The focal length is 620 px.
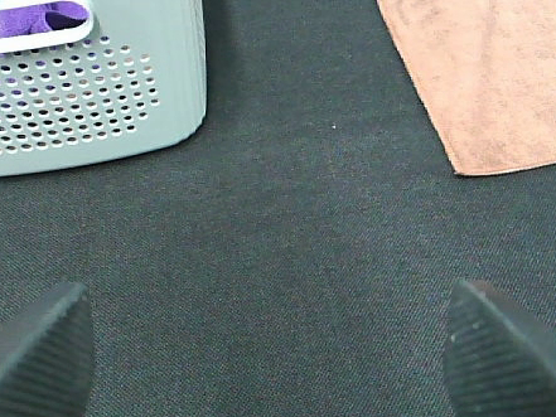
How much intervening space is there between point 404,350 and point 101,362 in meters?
0.180

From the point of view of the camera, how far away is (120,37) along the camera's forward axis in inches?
14.70

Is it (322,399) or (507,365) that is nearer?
(507,365)

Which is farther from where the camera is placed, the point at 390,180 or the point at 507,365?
the point at 390,180

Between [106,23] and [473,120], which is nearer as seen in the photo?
[106,23]

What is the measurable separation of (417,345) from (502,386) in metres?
0.290

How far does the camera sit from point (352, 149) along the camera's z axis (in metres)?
0.475

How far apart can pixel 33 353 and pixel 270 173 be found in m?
0.373

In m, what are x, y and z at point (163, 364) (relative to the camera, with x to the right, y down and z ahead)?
(-0.068, 0.092, 0.376)

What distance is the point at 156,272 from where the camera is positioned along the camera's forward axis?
1.354 ft

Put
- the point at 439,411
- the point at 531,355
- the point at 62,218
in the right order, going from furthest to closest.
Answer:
1. the point at 62,218
2. the point at 439,411
3. the point at 531,355

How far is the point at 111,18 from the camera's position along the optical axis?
36.0 cm

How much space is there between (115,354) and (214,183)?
140 millimetres

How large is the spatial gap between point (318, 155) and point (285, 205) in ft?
0.176

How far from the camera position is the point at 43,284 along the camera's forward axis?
410mm

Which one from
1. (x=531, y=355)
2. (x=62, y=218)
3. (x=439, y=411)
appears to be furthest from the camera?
(x=62, y=218)

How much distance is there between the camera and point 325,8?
1.904ft

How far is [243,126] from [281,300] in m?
0.156

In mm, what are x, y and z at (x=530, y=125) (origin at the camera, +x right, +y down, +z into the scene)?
(197, -65, 488)

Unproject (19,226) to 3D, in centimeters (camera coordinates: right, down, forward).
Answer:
(-18.1, 1.2, 43.7)

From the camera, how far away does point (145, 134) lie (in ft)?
1.480

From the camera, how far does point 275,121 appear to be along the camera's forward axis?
1.617 feet

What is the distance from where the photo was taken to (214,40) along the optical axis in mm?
553
